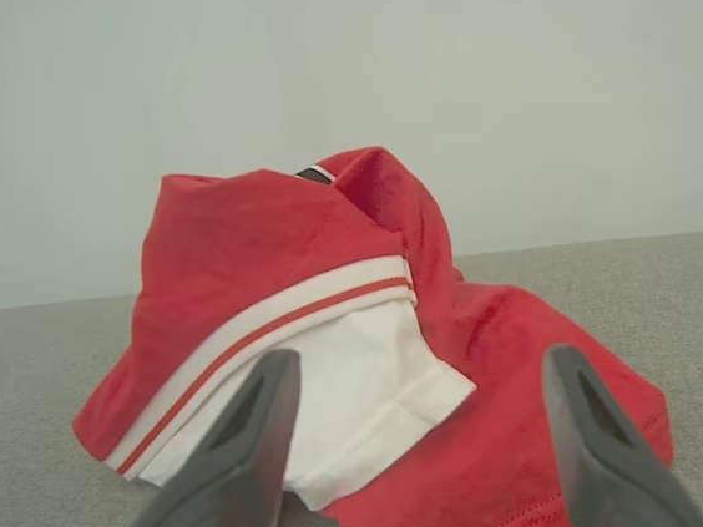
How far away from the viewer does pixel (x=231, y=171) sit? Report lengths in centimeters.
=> 68.7cm.
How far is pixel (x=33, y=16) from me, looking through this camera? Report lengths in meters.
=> 0.687m.
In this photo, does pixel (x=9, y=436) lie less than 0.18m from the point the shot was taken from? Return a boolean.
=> False
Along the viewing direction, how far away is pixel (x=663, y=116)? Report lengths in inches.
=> 21.6in.
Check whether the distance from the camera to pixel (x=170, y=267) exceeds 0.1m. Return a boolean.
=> True
